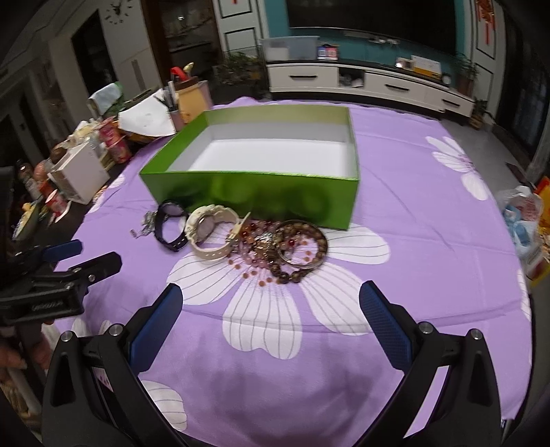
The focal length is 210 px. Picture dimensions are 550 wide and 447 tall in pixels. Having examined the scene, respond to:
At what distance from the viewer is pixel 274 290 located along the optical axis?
0.200m

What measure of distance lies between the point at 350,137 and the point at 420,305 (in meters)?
0.232

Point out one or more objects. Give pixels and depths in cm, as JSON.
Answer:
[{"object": "purple flower cloth", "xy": [429, 240], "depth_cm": 20.7}, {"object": "green box", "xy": [240, 187], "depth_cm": 22.2}]

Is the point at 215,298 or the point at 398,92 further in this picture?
the point at 398,92

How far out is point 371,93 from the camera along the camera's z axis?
4.721ft

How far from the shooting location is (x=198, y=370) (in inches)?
6.04

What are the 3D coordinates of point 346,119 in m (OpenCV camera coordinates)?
(0.125, -0.174, 0.308)

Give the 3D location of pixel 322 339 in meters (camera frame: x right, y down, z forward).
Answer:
(0.045, 0.103, 0.164)

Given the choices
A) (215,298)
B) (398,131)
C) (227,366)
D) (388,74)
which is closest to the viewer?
(227,366)

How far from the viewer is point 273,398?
0.439ft

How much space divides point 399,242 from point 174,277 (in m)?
0.263

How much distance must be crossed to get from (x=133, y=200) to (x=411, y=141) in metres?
0.563

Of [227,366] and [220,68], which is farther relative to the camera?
[220,68]

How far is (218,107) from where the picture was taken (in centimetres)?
56.8

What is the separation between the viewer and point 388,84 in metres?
1.311

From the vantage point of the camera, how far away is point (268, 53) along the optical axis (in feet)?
4.508

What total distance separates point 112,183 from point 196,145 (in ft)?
0.772

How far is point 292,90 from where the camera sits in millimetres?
1605
